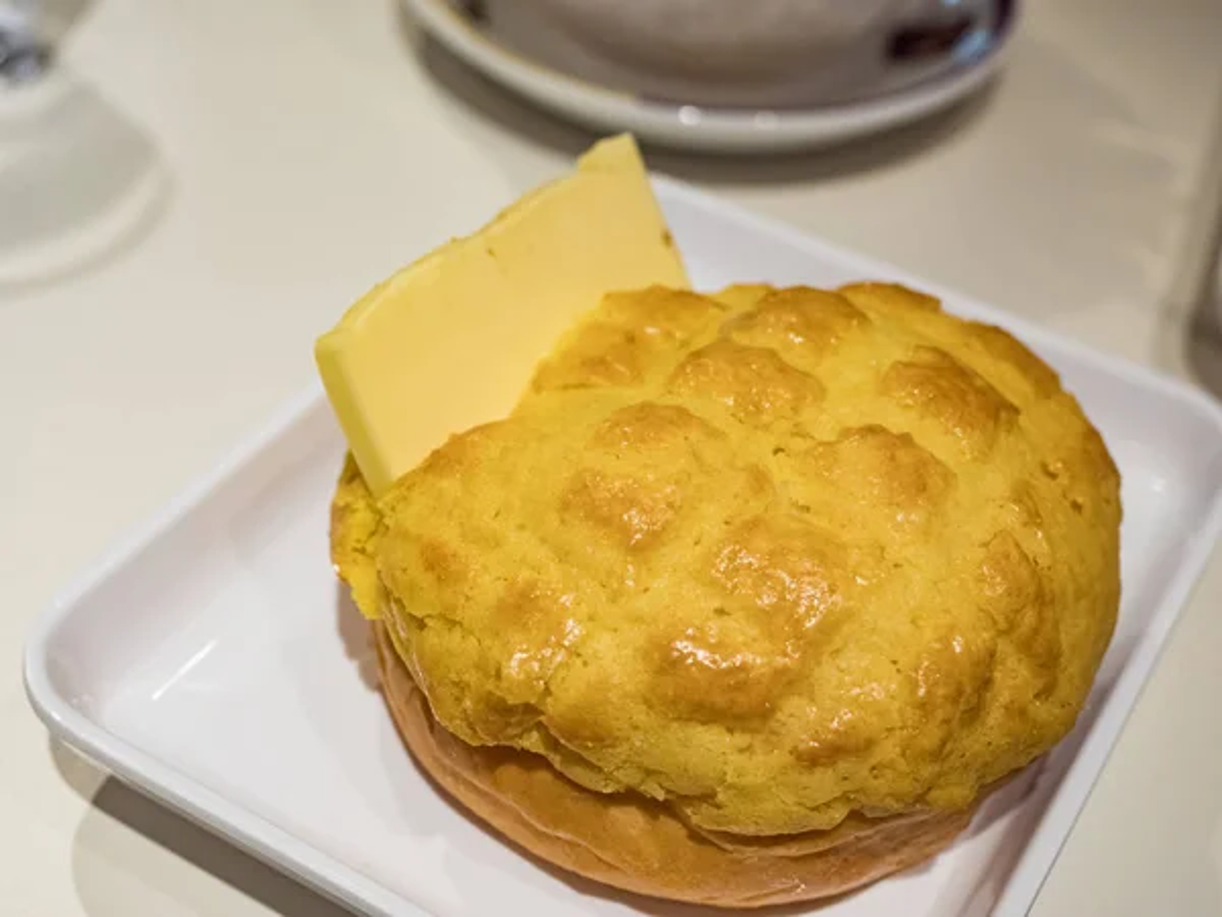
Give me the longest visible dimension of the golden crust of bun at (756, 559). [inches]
close to 3.9 in
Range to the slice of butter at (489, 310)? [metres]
Around 0.260 m.
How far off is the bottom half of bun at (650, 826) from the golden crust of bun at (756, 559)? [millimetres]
Straight line: 36 mm.
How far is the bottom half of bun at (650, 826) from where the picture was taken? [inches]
Roughly 9.2 in.
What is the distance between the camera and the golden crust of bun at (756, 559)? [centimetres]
Approximately 23.0 cm.
